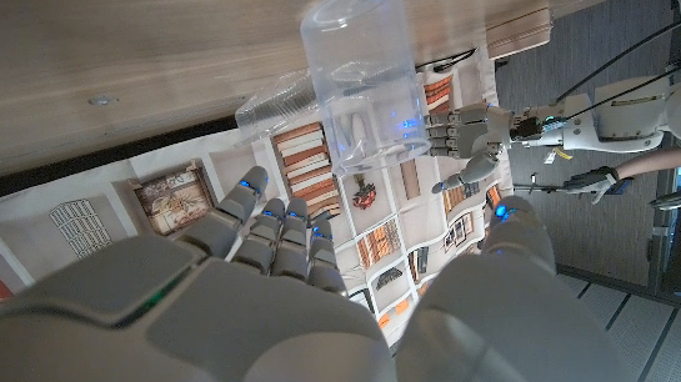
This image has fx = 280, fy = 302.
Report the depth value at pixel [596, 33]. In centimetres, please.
156.4 cm.
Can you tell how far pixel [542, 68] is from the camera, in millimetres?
1807 mm.
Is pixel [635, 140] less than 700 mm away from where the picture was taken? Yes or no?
Yes.
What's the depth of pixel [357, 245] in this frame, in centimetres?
88.4 cm.
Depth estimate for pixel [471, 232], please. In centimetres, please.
119.1 cm.
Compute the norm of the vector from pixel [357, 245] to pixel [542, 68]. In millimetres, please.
1777 mm.
